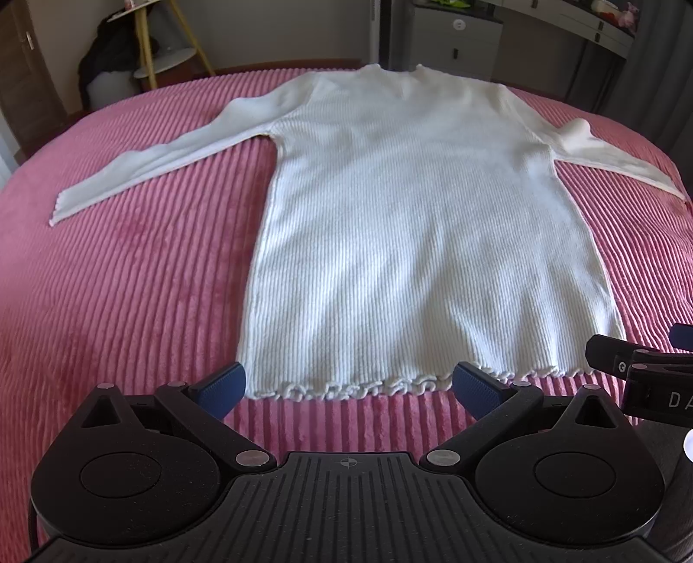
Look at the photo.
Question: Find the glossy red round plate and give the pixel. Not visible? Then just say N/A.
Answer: N/A

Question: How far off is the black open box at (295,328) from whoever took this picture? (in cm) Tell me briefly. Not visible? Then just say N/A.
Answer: N/A

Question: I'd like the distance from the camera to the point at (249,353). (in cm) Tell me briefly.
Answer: Approximately 23.8 centimeters.

